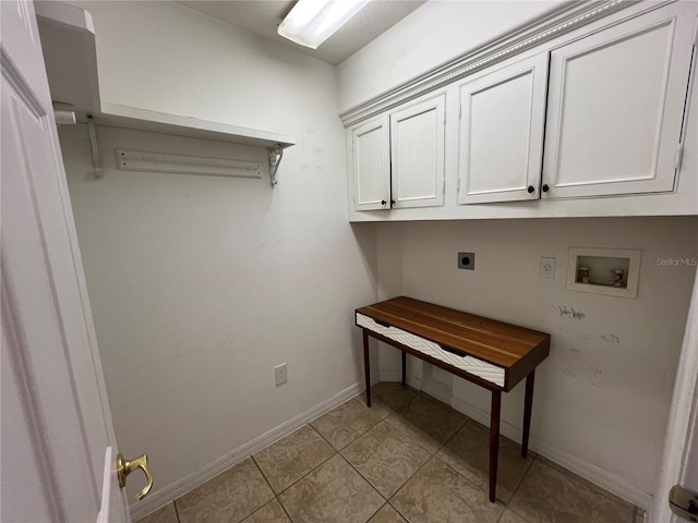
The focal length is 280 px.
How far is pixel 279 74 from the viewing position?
1.63 metres

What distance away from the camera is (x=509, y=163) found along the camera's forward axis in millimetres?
1218

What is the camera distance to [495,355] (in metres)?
1.30

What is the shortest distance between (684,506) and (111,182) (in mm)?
1937

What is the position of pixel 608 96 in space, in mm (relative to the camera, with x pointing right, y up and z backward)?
(907, 579, -972)

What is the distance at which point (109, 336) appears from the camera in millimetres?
1238

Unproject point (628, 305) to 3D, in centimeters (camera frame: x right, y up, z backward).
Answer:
(128, -20, -127)

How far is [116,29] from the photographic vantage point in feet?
3.78

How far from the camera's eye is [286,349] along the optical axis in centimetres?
182

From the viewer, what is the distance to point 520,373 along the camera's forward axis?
128 centimetres

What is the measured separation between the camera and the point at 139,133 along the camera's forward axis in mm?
1236

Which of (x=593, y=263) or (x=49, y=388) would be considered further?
(x=593, y=263)

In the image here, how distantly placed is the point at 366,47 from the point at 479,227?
1.28m

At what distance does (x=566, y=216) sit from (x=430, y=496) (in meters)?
1.48

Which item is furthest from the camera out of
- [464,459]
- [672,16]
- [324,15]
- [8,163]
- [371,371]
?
[371,371]

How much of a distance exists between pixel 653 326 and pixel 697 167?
735 millimetres

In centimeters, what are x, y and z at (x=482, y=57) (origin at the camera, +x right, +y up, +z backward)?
(58, 89, -121)

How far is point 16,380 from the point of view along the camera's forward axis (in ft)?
0.80

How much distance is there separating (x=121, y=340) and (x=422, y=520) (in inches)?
64.1

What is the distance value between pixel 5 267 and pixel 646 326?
6.32 feet

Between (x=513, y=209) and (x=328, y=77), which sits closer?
(x=513, y=209)

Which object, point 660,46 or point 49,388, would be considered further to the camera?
point 660,46

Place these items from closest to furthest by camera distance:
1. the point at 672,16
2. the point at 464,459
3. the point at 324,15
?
the point at 672,16 < the point at 324,15 < the point at 464,459
